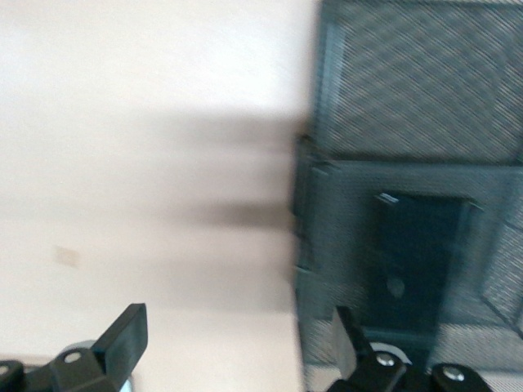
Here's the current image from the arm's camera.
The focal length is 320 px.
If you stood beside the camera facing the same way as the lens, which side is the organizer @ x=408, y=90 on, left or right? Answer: right
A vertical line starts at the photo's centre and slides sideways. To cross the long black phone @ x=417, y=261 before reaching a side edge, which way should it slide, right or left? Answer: right
